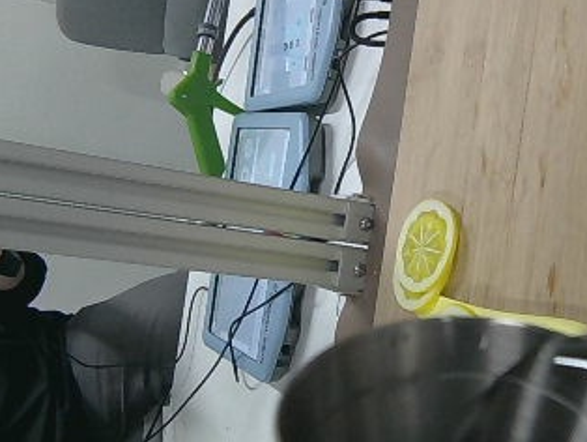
From where the camera is, is the surface at (x=219, y=422) the more distant one compared to the surface at (x=139, y=44)? True or false?

false

what is distance of the surface at (x=479, y=156) to the camera

49.4 centimetres

Looking at this photo, what's the depth of the surface at (x=458, y=278)?

49.5 centimetres

what is distance of the surface at (x=445, y=201) to the camera

51.9 centimetres

Tell me the distance between the surface at (x=458, y=278) and the surface at (x=219, y=422).

69.4 centimetres

